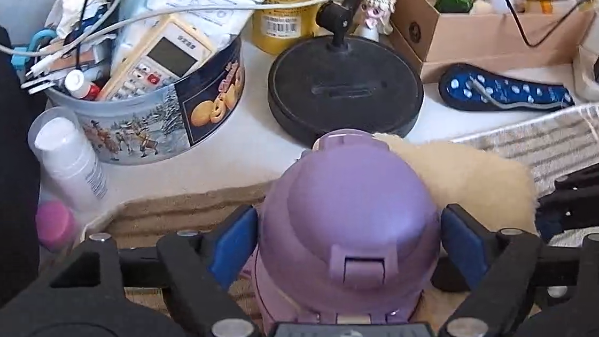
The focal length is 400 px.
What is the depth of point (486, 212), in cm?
15.9
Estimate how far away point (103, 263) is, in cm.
7.7
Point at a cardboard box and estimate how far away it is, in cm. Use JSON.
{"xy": [432, 39], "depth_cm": 42.5}
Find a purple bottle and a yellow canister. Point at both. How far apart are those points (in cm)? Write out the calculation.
Purple bottle: at (349, 223), depth ≈ 11.9 cm
Yellow canister: at (278, 30), depth ≈ 45.0 cm
Difference in the image plane ≈ 15.5 cm
Depth difference = 45.0 - 11.9 = 33.1 cm
Total distance = √(difference in the image plane² + depth difference²) = √(15.5² + 33.1²) = 36.5 cm
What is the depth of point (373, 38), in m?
0.48
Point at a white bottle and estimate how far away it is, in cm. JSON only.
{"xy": [67, 155], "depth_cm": 25.5}
